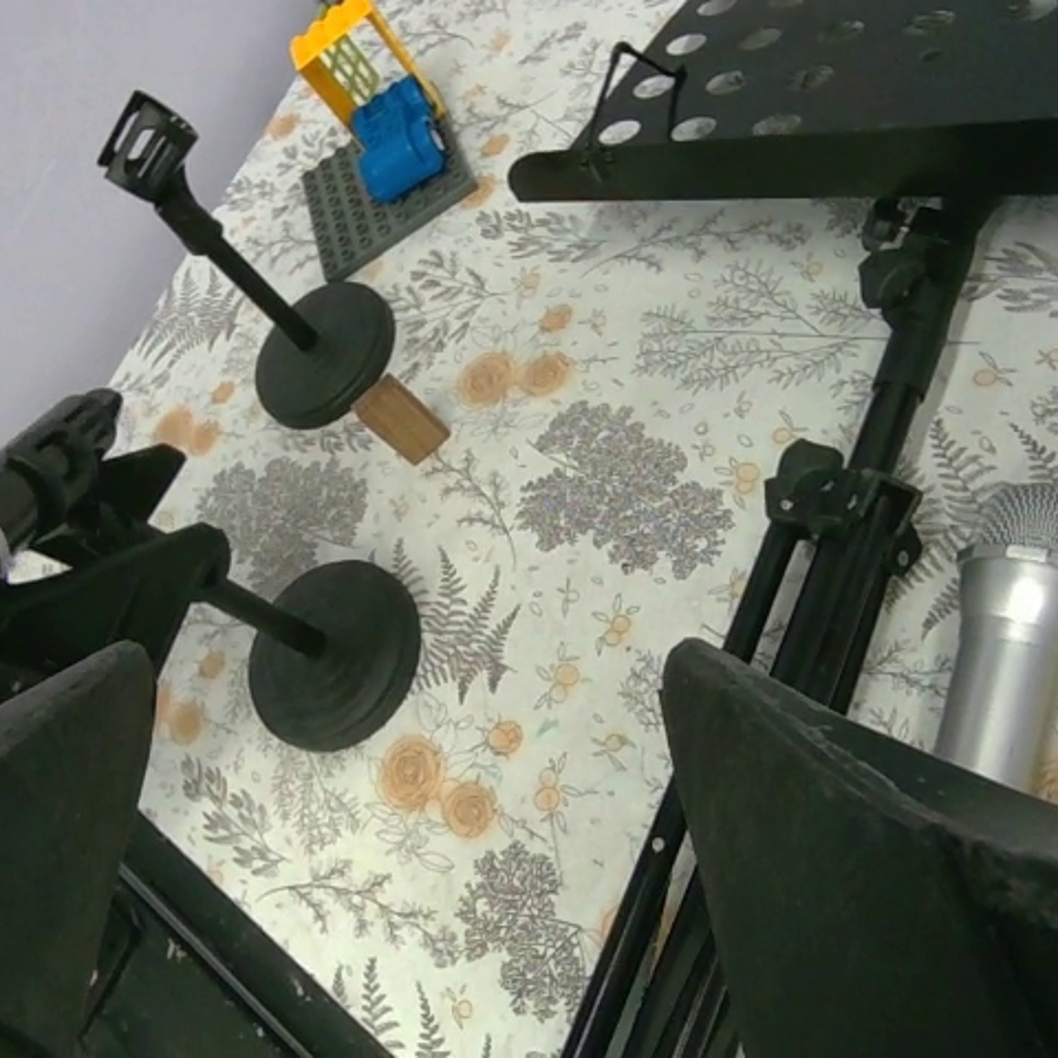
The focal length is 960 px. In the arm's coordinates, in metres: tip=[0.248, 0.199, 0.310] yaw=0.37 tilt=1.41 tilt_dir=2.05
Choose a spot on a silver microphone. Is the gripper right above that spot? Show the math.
Silver microphone: pixel (1037, 578)
Going straight down, the gripper lands at: (833, 896)
Offset right in the picture ≈ 0.098 m
Offset up in the picture ≈ 0.094 m
Picture right, in the arm's axes = (cos(yaw), sin(yaw)) = (cos(0.37), sin(0.37)) = (0.932, 0.362)
Picture up, in the arm's axes = (-sin(yaw), cos(yaw)) = (-0.362, 0.932)
Move = offset right × picture right + offset up × picture up = 0.098 × (0.932, 0.362) + 0.094 × (-0.362, 0.932) = (0.057, 0.123) m
Goal = tip + move = (0.248, 0.199) + (0.057, 0.123) = (0.305, 0.322) m
Length of the move = √(0.057² + 0.123²) = 0.136 m
Lined up (within 0.02 m)? 0.136 ≥ 0.02, so no
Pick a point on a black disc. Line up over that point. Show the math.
Black disc: pixel (329, 695)
Going straight down, the gripper lands at: (833, 896)
Offset right in the picture ≈ -0.238 m
Offset up in the picture ≈ 0.124 m
Picture right, in the arm's axes = (cos(yaw), sin(yaw)) = (cos(0.37), sin(0.37)) = (0.932, 0.362)
Picture up, in the arm's axes = (-sin(yaw), cos(yaw)) = (-0.362, 0.932)
Move = offset right × picture right + offset up × picture up = -0.238 × (0.932, 0.362) + 0.124 × (-0.362, 0.932) = (-0.267, 0.029) m
Goal = tip + move = (0.248, 0.199) + (-0.267, 0.029) = (-0.019, 0.228) m
Length of the move = √((-0.267)² + 0.029²) = 0.269 m
Lined up before the move (within 0.02 m)? 0.269 ≥ 0.02, so no
